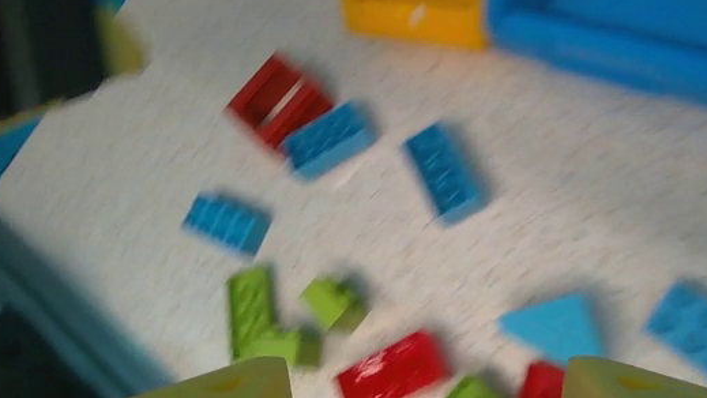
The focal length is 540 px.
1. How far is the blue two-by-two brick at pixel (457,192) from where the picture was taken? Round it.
0.34 metres
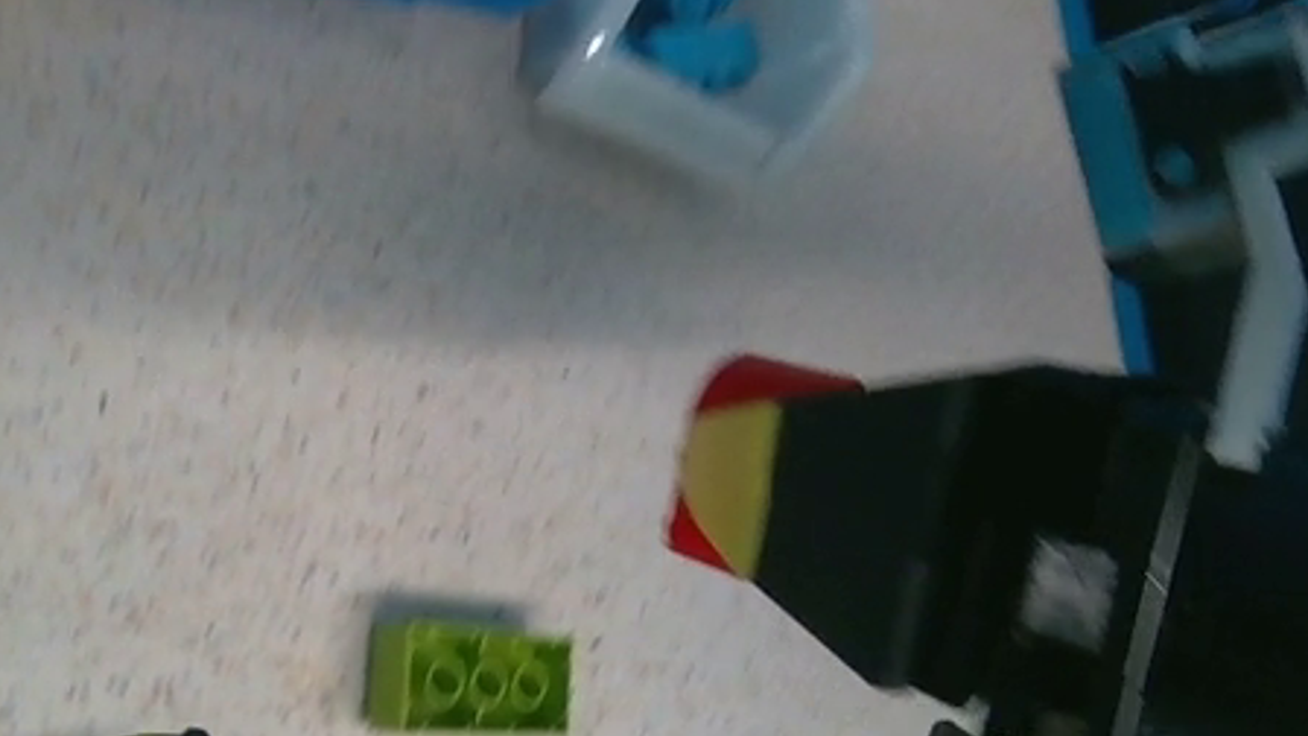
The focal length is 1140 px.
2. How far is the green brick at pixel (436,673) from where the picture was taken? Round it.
0.34 metres
